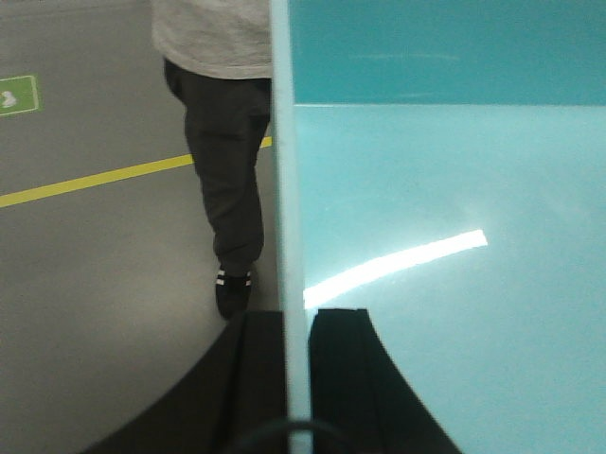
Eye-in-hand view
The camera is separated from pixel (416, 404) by 8.0 cm.
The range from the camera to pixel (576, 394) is 20.4 cm.
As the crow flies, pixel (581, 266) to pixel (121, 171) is 169.6 cm.
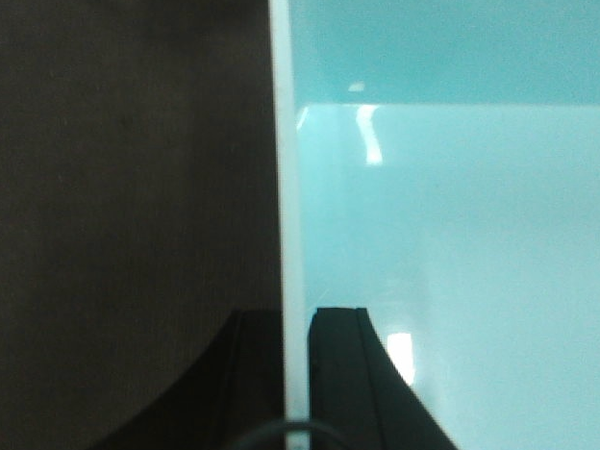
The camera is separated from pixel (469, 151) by 21.3 cm.
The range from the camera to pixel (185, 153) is 36.0 cm.
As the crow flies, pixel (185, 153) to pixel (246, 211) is 6.9 cm.
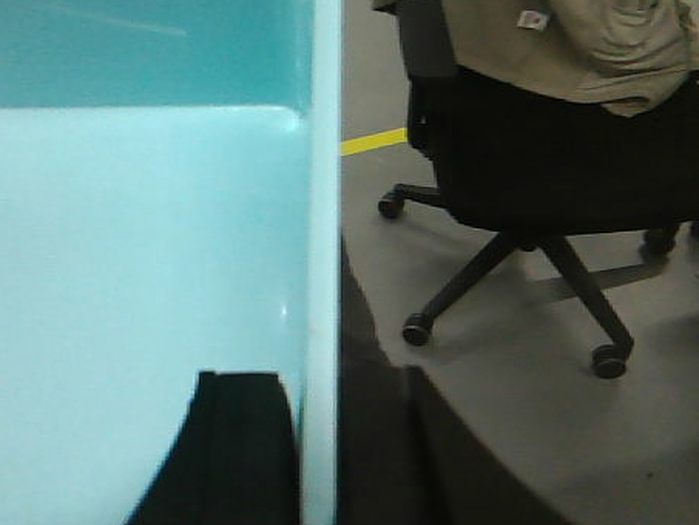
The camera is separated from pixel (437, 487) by 8.8 cm.
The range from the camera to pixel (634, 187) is 117.7 cm.
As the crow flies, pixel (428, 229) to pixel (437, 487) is 171.1 cm.
